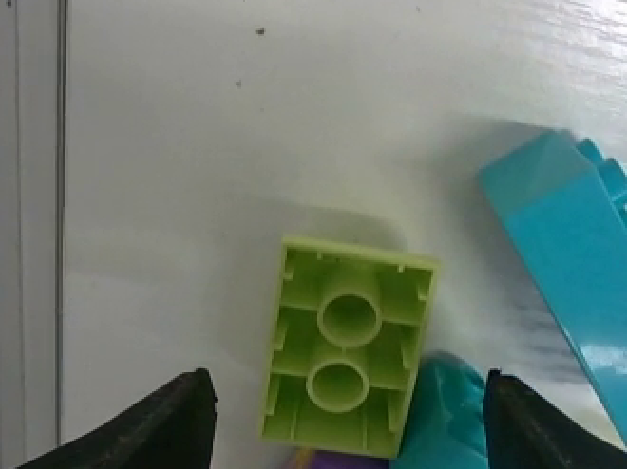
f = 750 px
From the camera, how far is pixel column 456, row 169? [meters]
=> Roughly 0.161 m from the viewpoint.
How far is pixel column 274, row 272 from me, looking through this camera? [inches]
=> About 6.8 in from the camera.
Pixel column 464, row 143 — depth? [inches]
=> Maybe 6.2 in.
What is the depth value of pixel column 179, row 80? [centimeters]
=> I'd say 15.9 cm.
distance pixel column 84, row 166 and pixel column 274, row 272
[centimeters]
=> ~4.7 cm
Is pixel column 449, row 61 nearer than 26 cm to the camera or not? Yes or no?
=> Yes
